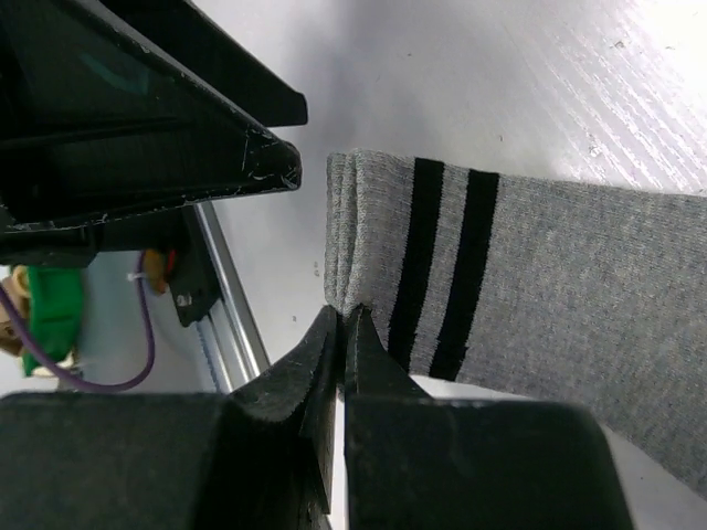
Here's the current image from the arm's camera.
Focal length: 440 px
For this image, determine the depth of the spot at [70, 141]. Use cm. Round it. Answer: 12 centimetres
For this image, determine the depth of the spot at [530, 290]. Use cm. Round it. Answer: 15 centimetres
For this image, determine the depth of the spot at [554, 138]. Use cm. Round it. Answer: 16 centimetres
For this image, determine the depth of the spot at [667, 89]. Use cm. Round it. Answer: 13 centimetres
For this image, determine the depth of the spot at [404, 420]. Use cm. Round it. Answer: 3 centimetres
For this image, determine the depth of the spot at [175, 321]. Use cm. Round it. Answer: 42 centimetres
